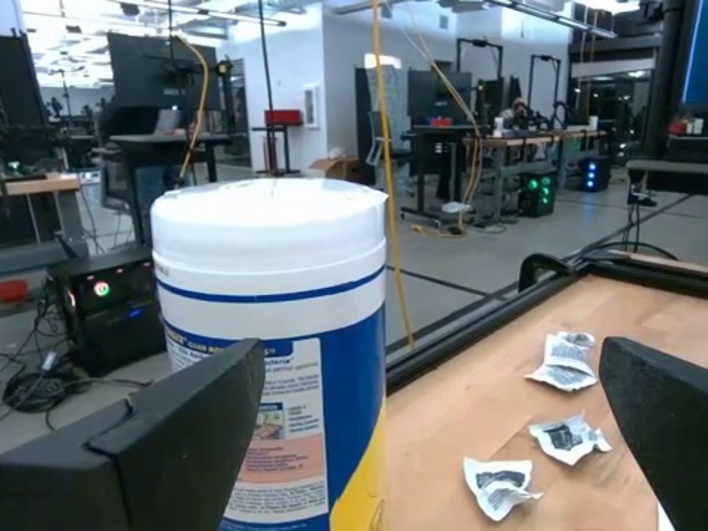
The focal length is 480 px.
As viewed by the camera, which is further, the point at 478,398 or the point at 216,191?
the point at 478,398

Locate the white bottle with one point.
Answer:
(272,339)

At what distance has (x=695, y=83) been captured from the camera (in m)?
0.934

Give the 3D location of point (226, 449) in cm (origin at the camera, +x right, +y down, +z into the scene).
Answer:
(-2.3, 3.4, 8.9)

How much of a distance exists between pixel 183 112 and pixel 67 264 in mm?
931

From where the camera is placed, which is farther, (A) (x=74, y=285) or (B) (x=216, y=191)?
(A) (x=74, y=285)

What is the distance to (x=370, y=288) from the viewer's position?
20.4 centimetres

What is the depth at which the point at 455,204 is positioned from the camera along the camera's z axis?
15.252 ft

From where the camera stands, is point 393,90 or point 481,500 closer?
point 481,500

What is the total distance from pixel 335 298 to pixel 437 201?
15.999 ft

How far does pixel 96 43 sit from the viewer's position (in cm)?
461.1

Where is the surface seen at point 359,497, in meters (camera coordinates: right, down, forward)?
(0.003, 0.114, 0.233)

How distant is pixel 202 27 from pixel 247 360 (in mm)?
6153

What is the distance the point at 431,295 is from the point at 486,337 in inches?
93.11

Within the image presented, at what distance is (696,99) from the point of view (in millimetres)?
959

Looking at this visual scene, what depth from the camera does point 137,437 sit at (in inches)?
2.58

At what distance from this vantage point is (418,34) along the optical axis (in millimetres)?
5166

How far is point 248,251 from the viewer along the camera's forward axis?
179 millimetres
